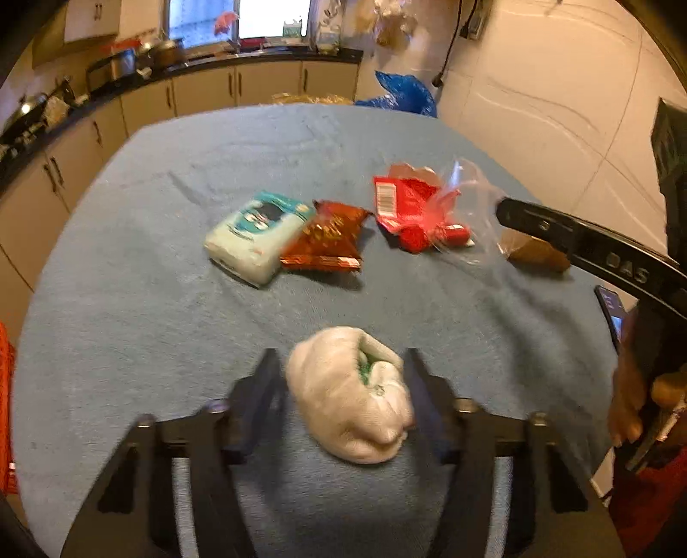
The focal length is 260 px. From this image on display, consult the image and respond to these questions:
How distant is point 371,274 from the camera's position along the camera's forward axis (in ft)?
0.621

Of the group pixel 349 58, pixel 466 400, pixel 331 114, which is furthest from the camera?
pixel 349 58

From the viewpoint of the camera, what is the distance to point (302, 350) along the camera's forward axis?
0.364 feet

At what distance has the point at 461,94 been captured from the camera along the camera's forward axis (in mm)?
574

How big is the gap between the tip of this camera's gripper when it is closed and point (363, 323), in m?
0.037

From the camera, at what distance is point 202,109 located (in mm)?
1110

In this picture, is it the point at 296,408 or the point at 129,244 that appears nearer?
the point at 296,408

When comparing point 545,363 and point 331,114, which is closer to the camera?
point 545,363

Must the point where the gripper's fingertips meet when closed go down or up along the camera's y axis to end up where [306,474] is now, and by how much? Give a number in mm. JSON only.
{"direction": "down", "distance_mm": 58}

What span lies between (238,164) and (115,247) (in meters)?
0.166

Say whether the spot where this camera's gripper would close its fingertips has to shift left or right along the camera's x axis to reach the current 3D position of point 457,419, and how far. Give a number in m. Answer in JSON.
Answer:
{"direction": "right", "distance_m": 0.037}

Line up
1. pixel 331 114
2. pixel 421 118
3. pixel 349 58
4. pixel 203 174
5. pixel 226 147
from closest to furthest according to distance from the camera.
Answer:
pixel 203 174, pixel 226 147, pixel 331 114, pixel 421 118, pixel 349 58

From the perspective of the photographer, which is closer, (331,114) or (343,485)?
(343,485)

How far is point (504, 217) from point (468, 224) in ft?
0.390

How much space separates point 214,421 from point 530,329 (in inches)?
8.89

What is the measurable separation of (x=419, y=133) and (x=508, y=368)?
441mm

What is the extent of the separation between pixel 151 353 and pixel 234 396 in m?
0.093

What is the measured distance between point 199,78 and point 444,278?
5.274 feet

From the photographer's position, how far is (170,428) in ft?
0.209

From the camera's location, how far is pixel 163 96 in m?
0.939

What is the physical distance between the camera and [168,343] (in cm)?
13.4

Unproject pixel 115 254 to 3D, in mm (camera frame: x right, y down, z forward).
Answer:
(-197, -26, 166)

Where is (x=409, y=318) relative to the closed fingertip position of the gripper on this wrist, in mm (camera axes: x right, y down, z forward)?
(45, -12, 39)

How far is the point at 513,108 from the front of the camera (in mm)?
428

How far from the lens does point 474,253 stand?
0.737ft

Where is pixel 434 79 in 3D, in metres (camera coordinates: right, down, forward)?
(0.303, -0.665, 0.620)

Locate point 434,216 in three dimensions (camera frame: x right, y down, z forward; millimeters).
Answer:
(82, -60, 216)
